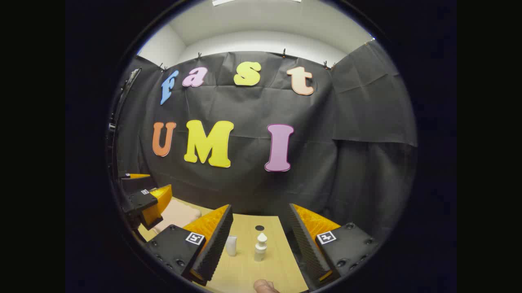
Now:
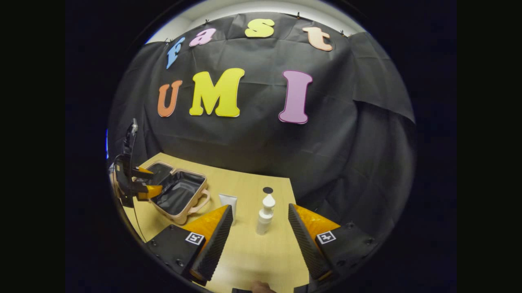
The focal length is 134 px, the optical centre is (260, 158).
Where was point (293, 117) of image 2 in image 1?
[277, 167]
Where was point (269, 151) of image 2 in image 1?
[258, 195]
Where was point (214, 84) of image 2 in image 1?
[207, 134]
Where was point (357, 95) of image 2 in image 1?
[337, 133]
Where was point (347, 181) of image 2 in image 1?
[332, 212]
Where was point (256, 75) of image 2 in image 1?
[244, 128]
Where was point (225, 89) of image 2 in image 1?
[216, 141]
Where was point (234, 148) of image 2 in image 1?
[227, 193]
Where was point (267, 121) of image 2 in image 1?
[254, 172]
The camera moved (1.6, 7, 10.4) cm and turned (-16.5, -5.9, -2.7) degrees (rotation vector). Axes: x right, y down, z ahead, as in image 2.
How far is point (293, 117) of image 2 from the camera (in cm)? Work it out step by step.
In image 1: (277, 167)
Lens distortion: too large to triangulate
Estimated depth ≈ 68.3 cm
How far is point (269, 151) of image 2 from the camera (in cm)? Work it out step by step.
In image 1: (258, 195)
Lens distortion: too large to triangulate
Estimated depth ≈ 78.9 cm
